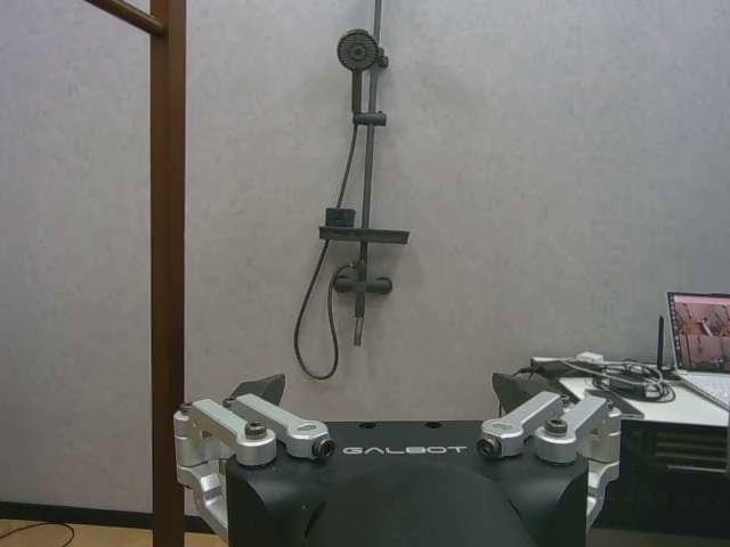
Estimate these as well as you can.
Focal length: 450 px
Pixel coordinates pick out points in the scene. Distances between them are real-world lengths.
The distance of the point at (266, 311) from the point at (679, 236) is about 4.5 feet.
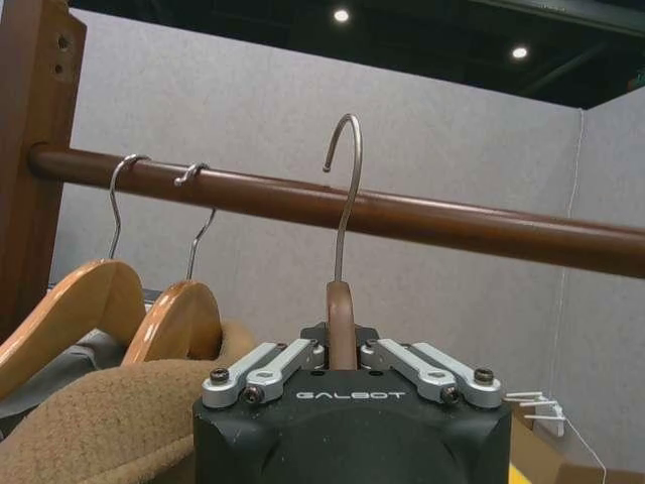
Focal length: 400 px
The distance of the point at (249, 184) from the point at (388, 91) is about 5.3 feet.
